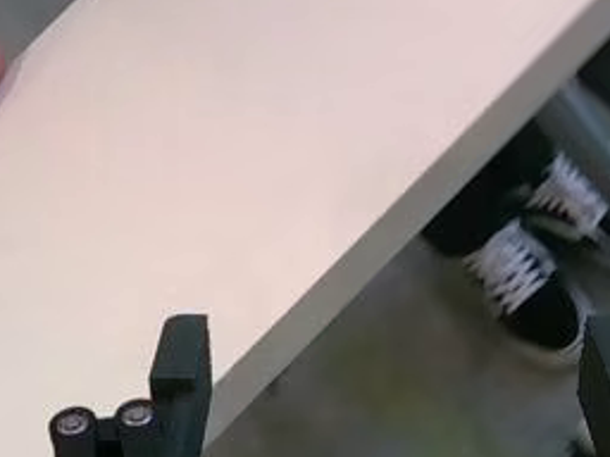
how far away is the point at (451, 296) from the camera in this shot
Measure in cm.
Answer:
141.8 centimetres
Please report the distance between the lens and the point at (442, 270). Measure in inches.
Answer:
57.6 inches
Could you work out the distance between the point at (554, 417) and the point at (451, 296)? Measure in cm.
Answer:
28.3 centimetres
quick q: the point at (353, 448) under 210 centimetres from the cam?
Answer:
yes
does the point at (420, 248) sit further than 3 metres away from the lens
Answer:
no
